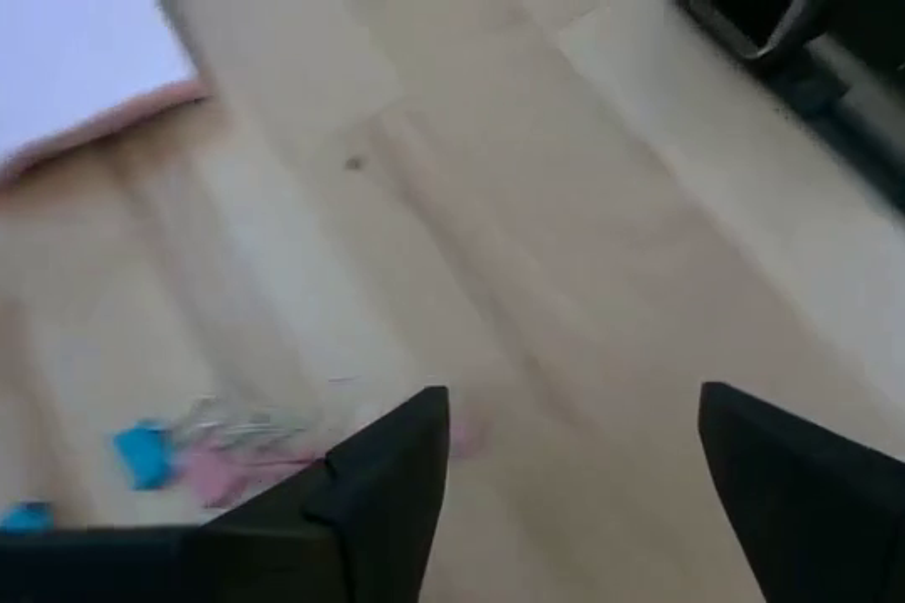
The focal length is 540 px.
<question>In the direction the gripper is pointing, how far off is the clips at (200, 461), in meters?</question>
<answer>Ignoring sideways offset, the clips at (200, 461) is ahead of the fingertips along the approach axis by 0.018 meters.</answer>
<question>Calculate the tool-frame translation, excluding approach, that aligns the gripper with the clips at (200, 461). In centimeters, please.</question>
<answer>To center the clips at (200, 461) on the tool axis, the gripper moves 9.1 centimeters to the left and 2.8 centimeters down.</answer>
